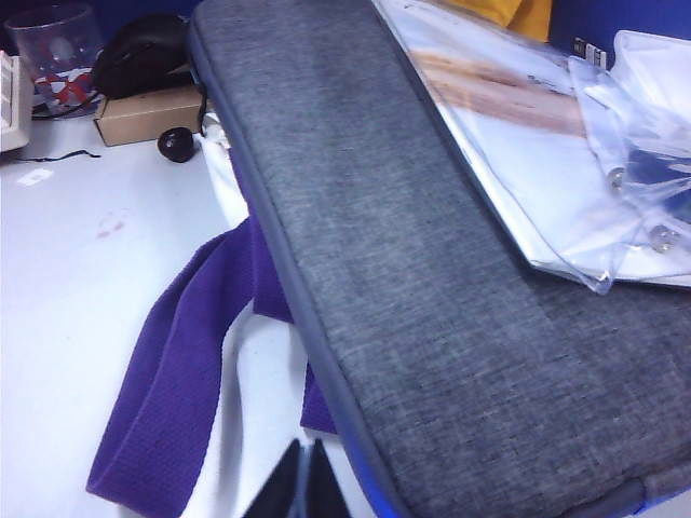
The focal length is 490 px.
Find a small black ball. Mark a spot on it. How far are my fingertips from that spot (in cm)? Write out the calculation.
Where the fingertips would meet: pixel (305, 448), depth ≈ 9.6 cm
Small black ball: pixel (176, 142), depth ≈ 41.3 cm
Ahead = object depth - fingertip depth = 41.3 - 9.6 = 31.7 cm
Right of the fingertips ≈ -13.8 cm
Down from the fingertips ≈ -13.3 cm
Straight-line distance = √(ahead² + right² + down²) = √(31.7² + (-13.8)² + (-13.3)²) = 37.0 cm
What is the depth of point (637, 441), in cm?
13.2
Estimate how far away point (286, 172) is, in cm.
23.1
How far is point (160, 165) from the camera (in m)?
0.424
